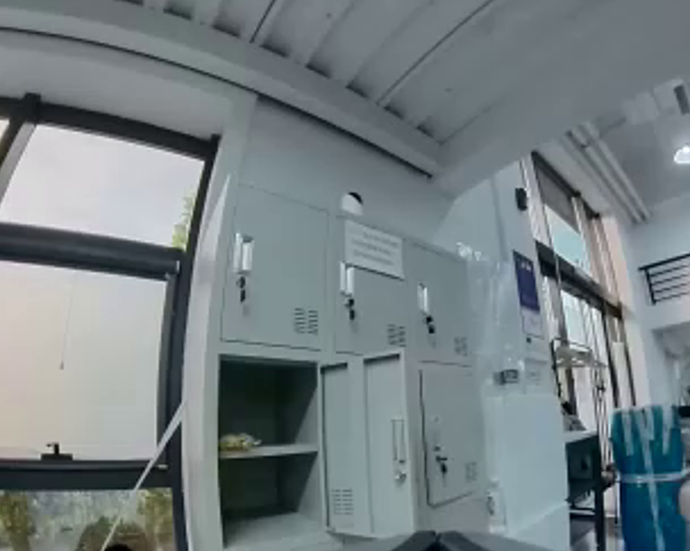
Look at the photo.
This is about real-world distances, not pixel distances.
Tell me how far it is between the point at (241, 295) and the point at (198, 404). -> 0.27 m
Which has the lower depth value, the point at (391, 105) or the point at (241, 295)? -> the point at (241, 295)
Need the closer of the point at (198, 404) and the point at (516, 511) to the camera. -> the point at (198, 404)
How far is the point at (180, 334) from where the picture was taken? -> 1.35 m
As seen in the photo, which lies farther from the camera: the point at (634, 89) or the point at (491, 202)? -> the point at (491, 202)
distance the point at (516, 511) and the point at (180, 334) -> 1.44 m
